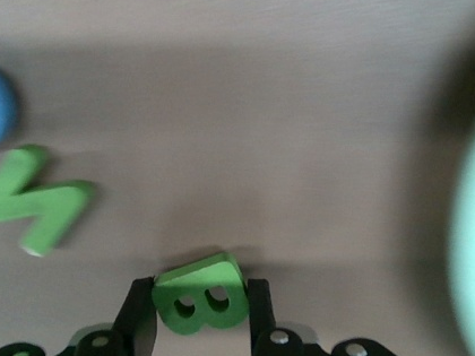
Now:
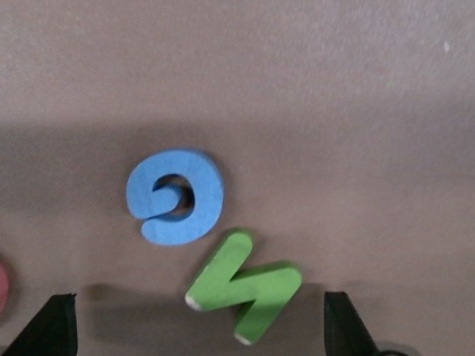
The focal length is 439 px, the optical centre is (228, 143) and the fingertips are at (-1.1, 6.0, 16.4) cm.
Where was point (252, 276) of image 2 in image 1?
[35, 192]
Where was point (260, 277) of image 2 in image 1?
[42, 193]
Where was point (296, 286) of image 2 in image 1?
[80, 205]
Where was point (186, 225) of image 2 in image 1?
out of view
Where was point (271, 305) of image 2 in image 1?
[55, 221]
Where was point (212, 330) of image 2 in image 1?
[7, 241]
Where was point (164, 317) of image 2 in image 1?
out of view
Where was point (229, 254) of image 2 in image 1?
[10, 170]
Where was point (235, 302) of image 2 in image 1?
[20, 215]
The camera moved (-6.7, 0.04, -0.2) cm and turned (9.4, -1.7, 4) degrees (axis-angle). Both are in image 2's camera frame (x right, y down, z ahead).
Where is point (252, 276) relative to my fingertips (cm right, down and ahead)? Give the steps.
In image 1: (35, 192)
Lens distortion: small
With the camera's turn undone = (35, 192) rotated by (-9.4, 1.7, -4) degrees = (50, 279)
Disparity in x = 50 - 252 = -202 px
Pixels from centre = 50 - 228 = -178 px
Depth = (focal length × move right - pixels from centre × move ahead) / disparity = (439 × (-6.7) - (-178) × (-0.2)) / (-202) = (-2941.3 - 35.6) / (-202) = -2976.9 / (-202) = 14.7 cm
Right of the camera = (x - centre x) × depth / focal length = (252 - 228) × 14.7 / 439 = 0.8 cm
Down from the camera = (y - centre y) × depth / focal length = (276 - 143) × 14.7 / 439 = 4.5 cm
Offset = (right, down, depth) - fingertips = (0.8, 4.5, 14.7) - (-1.1, 6.0, 16.4) = (1.9, -1.5, -1.7) cm
Is that point where the fingertips would close? maybe
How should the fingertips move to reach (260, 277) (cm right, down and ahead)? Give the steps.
In image 1: (42, 193)
Lens distortion: small
With the camera's turn undone = (42, 193) rotated by (-9.4, 1.7, -4) degrees = (58, 280)
Disparity in x = 58 - 260 = -202 px
Pixels from centre = 58 - 228 = -170 px
Depth = (focal length × move right - pixels from centre × move ahead) / disparity = (439 × (-6.7) - (-170) × (-0.2)) / (-202) = (-2941.3 - 34) / (-202) = -2975.3 / (-202) = 14.7 cm
Right of the camera = (x - centre x) × depth / focal length = (260 - 228) × 14.7 / 439 = 1.1 cm
Down from the camera = (y - centre y) × depth / focal length = (277 - 143) × 14.7 / 439 = 4.5 cm
Offset = (right, down, depth) - fingertips = (1.1, 4.5, 14.7) - (-1.1, 6.0, 16.4) = (2.2, -1.5, -1.7) cm
Is that point where the fingertips would close? maybe
